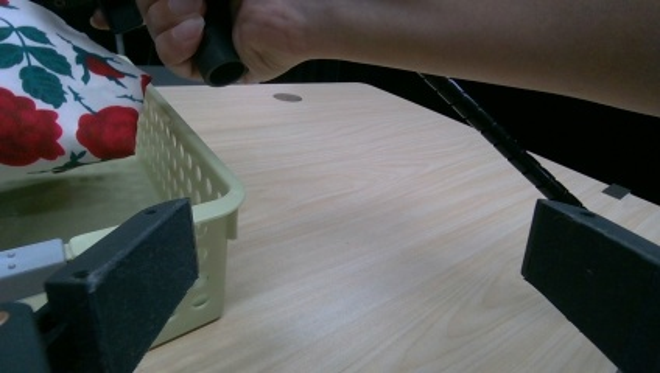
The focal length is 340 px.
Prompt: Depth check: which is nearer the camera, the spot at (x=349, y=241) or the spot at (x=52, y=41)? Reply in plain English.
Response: In the depth comparison of the spot at (x=349, y=241) and the spot at (x=52, y=41), the closer one is the spot at (x=52, y=41).

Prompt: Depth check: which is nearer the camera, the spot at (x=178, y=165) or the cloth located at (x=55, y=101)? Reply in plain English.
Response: In the depth comparison of the spot at (x=178, y=165) and the cloth located at (x=55, y=101), the closer one is the cloth located at (x=55, y=101).

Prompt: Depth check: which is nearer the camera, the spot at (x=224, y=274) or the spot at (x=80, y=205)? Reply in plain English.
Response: In the depth comparison of the spot at (x=224, y=274) and the spot at (x=80, y=205), the closer one is the spot at (x=224, y=274).

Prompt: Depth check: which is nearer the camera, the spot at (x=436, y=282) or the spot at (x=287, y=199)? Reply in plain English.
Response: In the depth comparison of the spot at (x=436, y=282) and the spot at (x=287, y=199), the closer one is the spot at (x=436, y=282).

